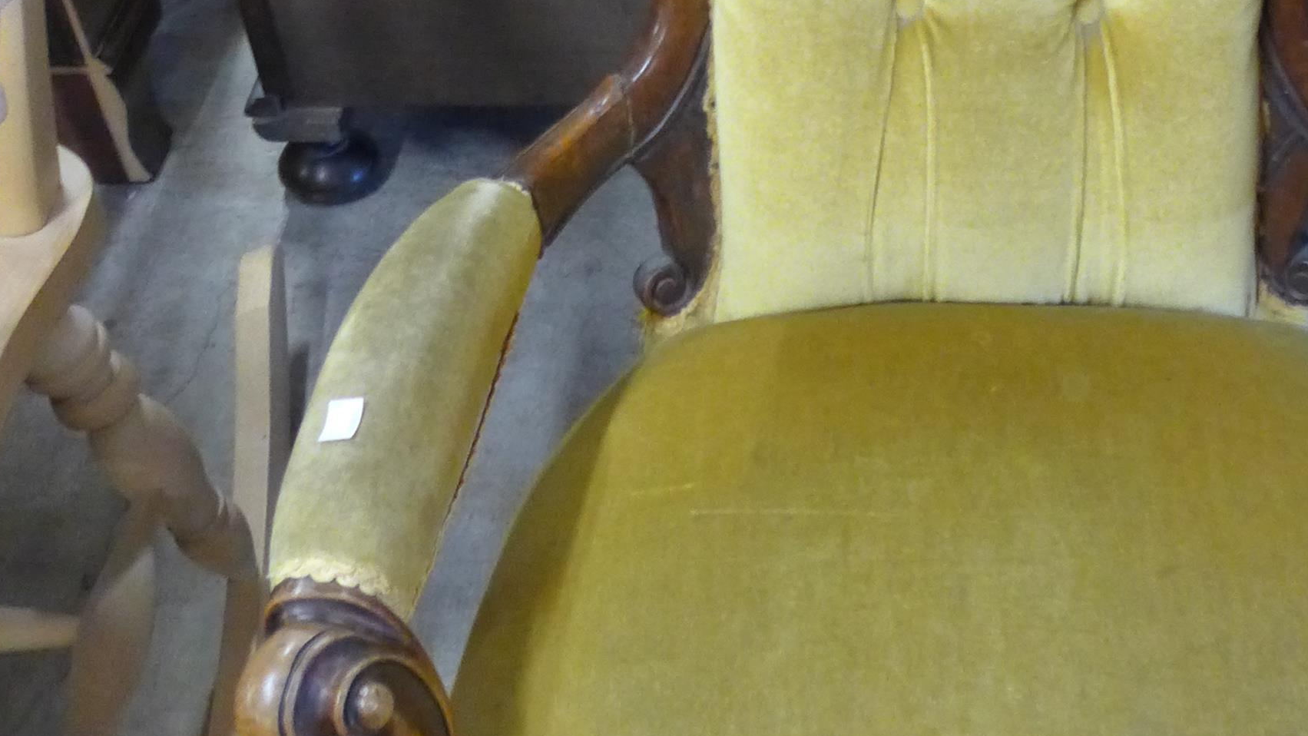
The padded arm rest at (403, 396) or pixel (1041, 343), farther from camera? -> Pixel (1041, 343)
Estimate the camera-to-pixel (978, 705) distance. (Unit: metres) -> Approx. 1.25 m
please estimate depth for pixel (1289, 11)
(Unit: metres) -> Approx. 1.46 m
